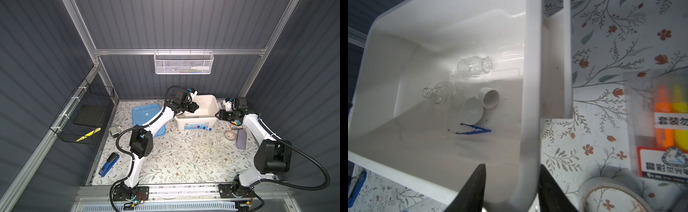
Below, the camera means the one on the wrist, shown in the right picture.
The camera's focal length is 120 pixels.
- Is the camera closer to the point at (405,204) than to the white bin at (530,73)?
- nope
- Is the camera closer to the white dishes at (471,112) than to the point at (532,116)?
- nope
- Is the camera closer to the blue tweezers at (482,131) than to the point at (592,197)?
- nope
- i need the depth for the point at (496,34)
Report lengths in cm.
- around 22.1cm
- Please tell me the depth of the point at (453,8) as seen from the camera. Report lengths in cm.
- around 18.0cm
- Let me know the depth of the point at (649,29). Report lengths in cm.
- around 19.9cm
